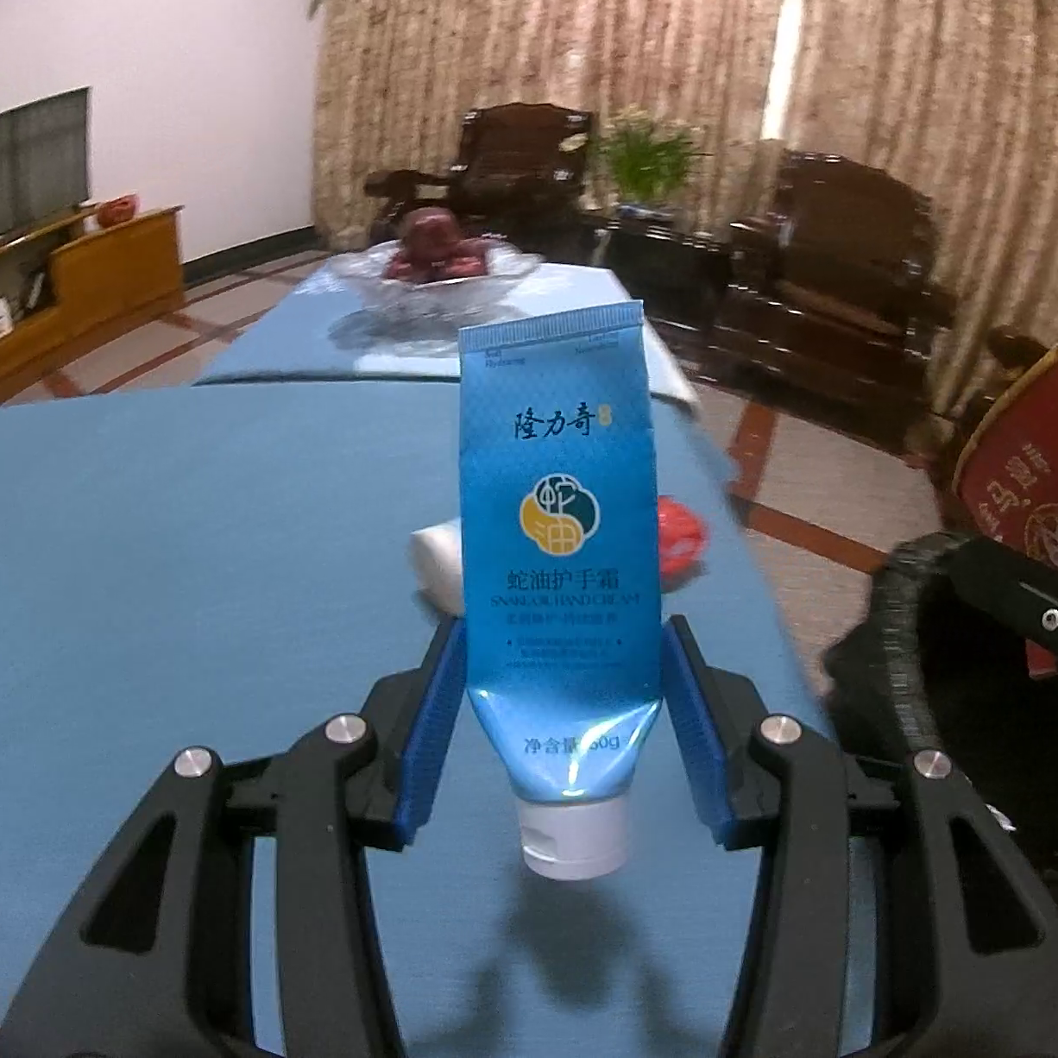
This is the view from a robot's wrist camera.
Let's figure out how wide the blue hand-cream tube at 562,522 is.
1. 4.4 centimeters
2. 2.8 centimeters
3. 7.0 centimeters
1.
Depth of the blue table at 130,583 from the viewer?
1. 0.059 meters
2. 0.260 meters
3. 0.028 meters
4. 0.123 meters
2.
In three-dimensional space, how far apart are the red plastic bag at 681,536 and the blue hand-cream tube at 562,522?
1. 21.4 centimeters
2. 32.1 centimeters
1.
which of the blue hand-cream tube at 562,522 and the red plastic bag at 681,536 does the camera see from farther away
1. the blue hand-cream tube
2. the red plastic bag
2.
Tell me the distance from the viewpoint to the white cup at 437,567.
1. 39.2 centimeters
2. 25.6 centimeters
2.
